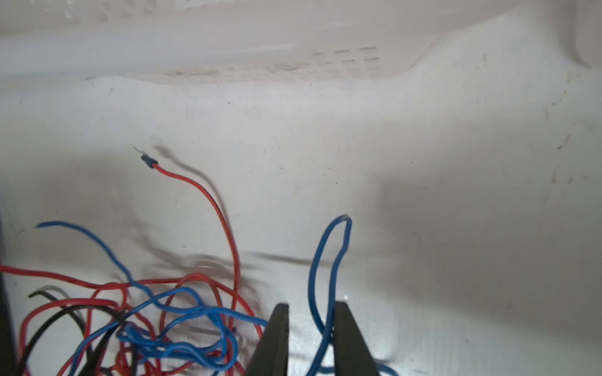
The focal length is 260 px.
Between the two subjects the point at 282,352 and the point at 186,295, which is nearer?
the point at 282,352

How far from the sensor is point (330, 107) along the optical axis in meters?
0.164

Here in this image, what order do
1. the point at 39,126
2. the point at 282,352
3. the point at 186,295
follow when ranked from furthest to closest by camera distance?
the point at 39,126, the point at 186,295, the point at 282,352

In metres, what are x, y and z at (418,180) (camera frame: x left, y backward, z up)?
(-0.067, -0.143, 0.004)

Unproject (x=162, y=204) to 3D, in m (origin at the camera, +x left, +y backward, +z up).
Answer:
(0.107, -0.204, -0.012)

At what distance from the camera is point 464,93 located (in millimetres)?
138

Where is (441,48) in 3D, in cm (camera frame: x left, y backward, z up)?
(-8.3, -14.3, 7.7)

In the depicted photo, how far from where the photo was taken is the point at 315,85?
0.169m

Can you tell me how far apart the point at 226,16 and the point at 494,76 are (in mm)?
144

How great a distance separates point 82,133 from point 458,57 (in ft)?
1.030

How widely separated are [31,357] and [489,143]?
1.259 feet

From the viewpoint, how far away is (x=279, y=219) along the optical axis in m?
0.170

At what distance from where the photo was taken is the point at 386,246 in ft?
0.480

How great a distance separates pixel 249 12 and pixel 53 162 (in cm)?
29.4

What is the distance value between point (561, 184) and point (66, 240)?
358 millimetres

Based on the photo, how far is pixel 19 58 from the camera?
10.0cm

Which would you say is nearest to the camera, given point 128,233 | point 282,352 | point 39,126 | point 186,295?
point 282,352

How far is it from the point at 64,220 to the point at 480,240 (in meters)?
0.326

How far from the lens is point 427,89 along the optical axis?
0.145 meters

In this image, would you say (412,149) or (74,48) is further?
(412,149)

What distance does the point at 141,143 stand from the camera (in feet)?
0.714

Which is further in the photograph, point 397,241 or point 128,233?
point 128,233

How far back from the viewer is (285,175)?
171mm
